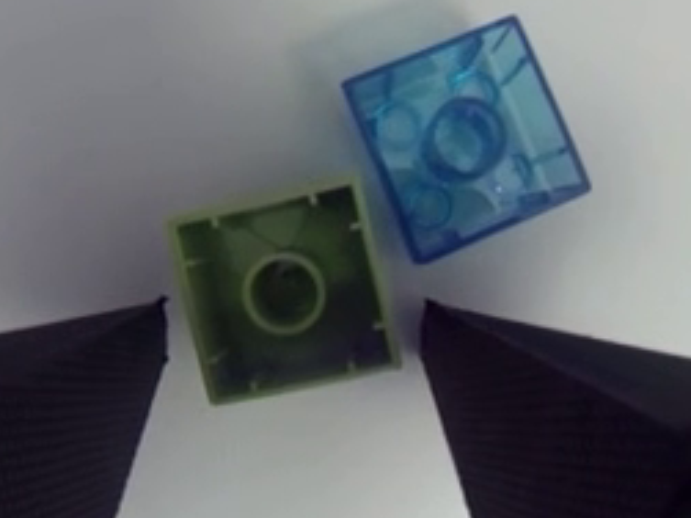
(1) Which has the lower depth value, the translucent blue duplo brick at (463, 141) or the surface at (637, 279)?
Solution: translucent blue duplo brick at (463, 141)
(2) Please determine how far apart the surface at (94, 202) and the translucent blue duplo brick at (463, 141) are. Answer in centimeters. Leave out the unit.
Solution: 7.4
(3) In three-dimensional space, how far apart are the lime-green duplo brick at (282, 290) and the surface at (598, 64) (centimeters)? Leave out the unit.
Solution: 7.7
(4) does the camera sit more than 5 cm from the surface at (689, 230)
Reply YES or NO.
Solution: YES.
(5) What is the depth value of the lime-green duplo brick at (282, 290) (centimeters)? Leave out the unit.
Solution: 10.3
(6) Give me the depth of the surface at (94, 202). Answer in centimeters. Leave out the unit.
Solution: 12.0
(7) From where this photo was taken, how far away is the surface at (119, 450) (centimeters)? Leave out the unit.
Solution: 9.6
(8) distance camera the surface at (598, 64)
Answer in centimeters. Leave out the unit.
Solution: 11.6
